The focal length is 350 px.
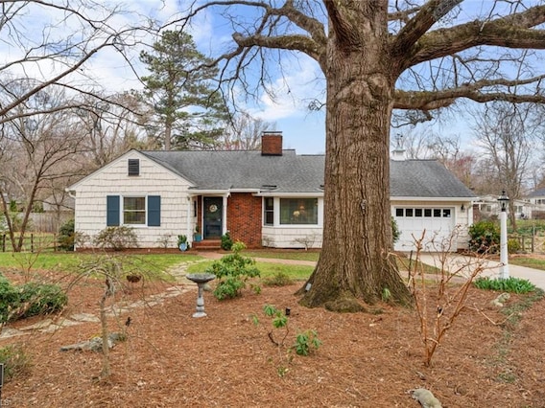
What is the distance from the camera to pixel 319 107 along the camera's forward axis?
820 centimetres

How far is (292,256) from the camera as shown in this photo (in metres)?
13.1

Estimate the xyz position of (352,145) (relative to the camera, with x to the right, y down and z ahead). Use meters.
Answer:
(1.12, -0.82, 4.81)

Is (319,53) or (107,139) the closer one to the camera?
(319,53)

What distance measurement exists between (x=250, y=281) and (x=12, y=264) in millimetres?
7215

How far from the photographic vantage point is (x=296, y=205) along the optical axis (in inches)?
602

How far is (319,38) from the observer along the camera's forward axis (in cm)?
586

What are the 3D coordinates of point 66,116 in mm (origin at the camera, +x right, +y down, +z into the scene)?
(-9750, -4160, 16506)

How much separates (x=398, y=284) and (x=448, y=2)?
3.58 meters

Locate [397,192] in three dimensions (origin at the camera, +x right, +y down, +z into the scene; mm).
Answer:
(5610, -494, 15468)

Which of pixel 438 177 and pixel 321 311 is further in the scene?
pixel 438 177

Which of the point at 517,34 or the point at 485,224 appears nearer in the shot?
the point at 517,34

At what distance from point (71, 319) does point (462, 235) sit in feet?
49.5

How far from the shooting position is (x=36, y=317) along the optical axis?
17.0 feet

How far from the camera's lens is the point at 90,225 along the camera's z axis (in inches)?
573

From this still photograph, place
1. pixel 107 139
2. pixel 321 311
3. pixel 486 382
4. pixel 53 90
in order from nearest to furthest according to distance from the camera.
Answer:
pixel 486 382, pixel 321 311, pixel 53 90, pixel 107 139

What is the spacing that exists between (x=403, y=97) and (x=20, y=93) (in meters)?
7.61

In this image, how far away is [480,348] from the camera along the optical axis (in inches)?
144

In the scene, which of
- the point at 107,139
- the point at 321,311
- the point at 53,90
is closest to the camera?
the point at 321,311

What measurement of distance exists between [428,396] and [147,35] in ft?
22.2

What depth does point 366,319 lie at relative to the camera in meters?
4.19

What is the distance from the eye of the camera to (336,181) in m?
4.92

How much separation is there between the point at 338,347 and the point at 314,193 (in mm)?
11465
